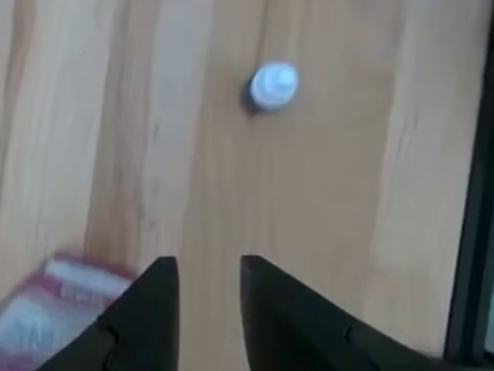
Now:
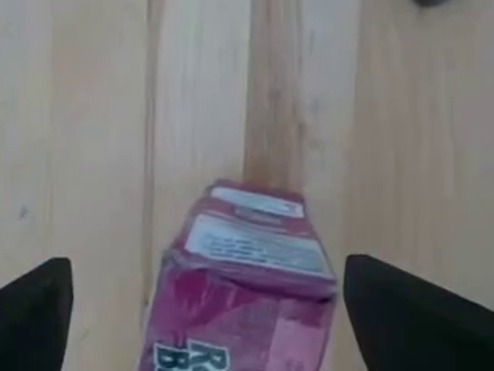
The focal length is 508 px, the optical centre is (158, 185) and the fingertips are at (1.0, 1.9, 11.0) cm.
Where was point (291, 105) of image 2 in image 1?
[133, 187]
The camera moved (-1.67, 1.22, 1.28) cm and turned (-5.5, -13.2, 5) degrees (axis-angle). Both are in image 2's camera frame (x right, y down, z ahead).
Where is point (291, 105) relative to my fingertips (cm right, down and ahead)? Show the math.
In image 1: (133, 187)
Lens distortion: small
Corrected for the turn = (133, 187) rotated by (5.5, 13.2, -5) degrees = (249, 135)
Shift in x = 249 - 291 = -42 px
Pixels from centre = 249 - 158 = 91 px
Depth = (focal length * move right - pixels from centre * move ahead) / shift = (508 * (-1.67) - 91 * 1.28) / (-42) = (-848.36 - 116.48) / (-42) = -964.84 / (-42) = 23.0 cm
Right of the camera = (x - centre x) * depth / focal length = (291 - 158) * 23.0 / 508 = 6.0 cm
Down from the camera = (y - centre y) * depth / focal length = (105 - 185) * 23.0 / 508 = -3.6 cm
From the fingertips = (right, down, depth) - fingertips = (6.0, -3.6, 23.0) - (1.0, 1.9, 11.0) = (5.0, -5.5, 12.0) cm
Is that point where the fingertips would close? no
